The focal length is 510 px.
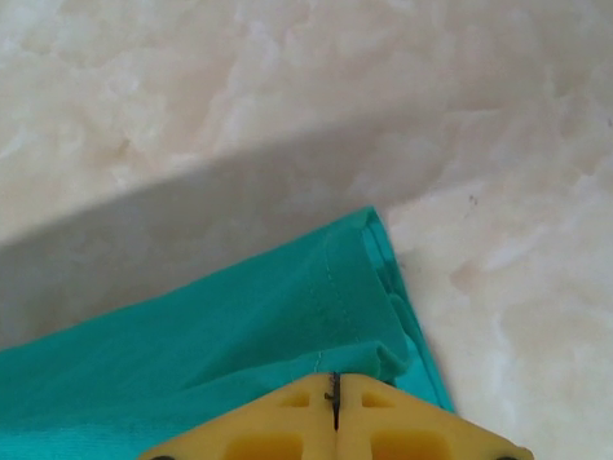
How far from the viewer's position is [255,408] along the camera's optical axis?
79 mm

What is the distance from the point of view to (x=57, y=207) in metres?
0.251

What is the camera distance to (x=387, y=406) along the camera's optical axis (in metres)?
0.079

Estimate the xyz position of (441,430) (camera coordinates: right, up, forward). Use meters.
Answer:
(0.019, -0.028, 0.070)

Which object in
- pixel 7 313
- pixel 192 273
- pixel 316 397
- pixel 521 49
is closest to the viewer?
pixel 316 397

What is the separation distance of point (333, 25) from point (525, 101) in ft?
0.298

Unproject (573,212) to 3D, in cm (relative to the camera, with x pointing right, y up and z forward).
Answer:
(10.5, 0.7, 19.3)

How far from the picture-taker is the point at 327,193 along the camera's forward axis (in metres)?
0.218

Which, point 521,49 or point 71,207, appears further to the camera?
point 71,207

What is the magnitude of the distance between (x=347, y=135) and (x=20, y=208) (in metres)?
0.165

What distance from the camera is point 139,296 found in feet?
0.770

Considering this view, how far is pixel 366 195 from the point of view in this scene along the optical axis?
0.703 feet

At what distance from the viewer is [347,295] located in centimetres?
20.5

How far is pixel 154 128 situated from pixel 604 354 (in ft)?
0.703

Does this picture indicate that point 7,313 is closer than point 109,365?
No

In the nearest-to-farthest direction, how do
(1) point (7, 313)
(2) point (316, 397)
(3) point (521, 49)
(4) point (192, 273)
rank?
(2) point (316, 397)
(3) point (521, 49)
(4) point (192, 273)
(1) point (7, 313)

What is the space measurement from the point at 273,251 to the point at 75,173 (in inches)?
4.24

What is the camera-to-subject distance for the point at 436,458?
7.1 centimetres

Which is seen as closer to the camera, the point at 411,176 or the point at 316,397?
the point at 316,397

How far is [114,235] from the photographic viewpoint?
0.241 m

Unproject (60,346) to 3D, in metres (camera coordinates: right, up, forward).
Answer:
(-0.112, -0.053, 0.240)

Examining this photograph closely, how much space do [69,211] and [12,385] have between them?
3.27 inches

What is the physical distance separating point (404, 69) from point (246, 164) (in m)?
0.081
